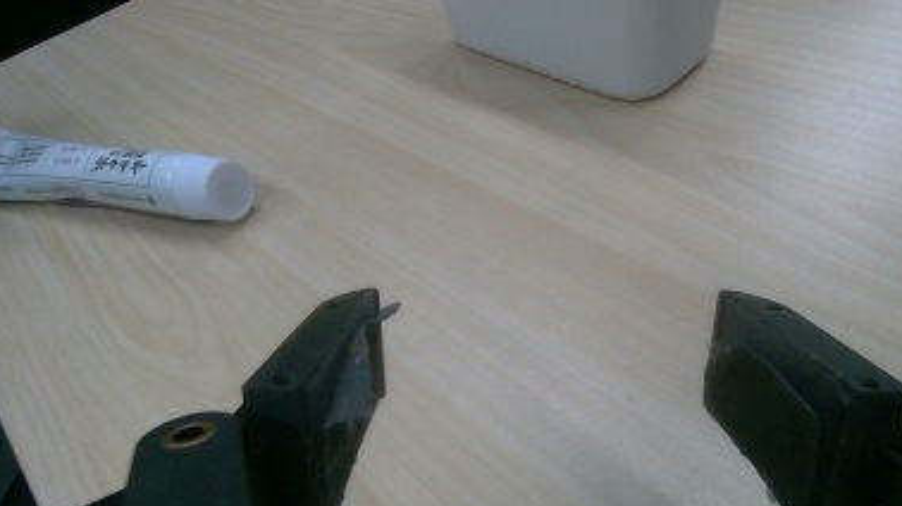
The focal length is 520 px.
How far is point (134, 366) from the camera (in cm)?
19.6
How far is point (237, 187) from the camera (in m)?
0.23
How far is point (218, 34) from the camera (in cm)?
37.9
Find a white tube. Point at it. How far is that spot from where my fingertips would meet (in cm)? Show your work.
Where the fingertips would meet: pixel (538, 316), depth ≈ 11.2 cm
White tube: pixel (187, 184), depth ≈ 21.9 cm
Ahead = object depth - fingertip depth = 21.9 - 11.2 = 10.7 cm
Right of the fingertips ≈ -14.0 cm
Down from the fingertips ≈ -4.9 cm
Total distance = √(ahead² + right² + down²) = √(10.7² + (-14.0)² + (-4.9)²) = 18.3 cm
